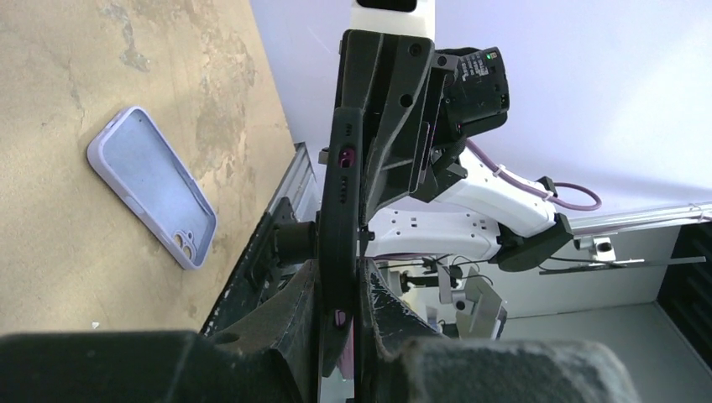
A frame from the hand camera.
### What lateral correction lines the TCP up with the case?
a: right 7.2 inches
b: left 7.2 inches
b: left 7.2 inches

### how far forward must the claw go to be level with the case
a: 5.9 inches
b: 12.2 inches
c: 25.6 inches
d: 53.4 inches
a: 5.9 inches

